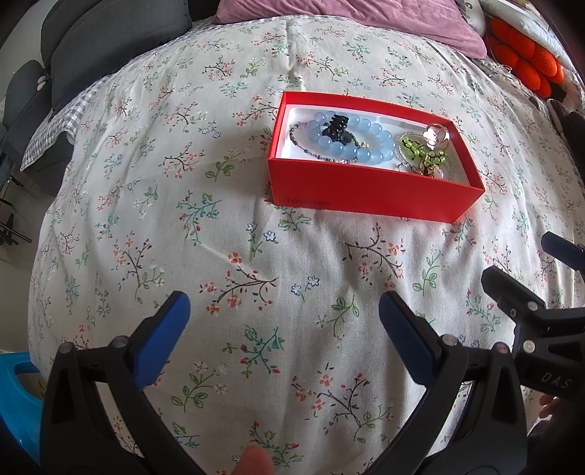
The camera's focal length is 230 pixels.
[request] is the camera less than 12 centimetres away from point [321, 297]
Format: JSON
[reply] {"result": false}
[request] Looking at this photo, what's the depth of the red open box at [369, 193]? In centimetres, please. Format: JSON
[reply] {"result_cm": 15.8}
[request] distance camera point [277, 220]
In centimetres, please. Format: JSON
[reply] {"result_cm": 18.4}
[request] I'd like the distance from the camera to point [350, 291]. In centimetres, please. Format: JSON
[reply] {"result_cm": 16.0}
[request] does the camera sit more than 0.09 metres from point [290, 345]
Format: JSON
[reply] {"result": true}
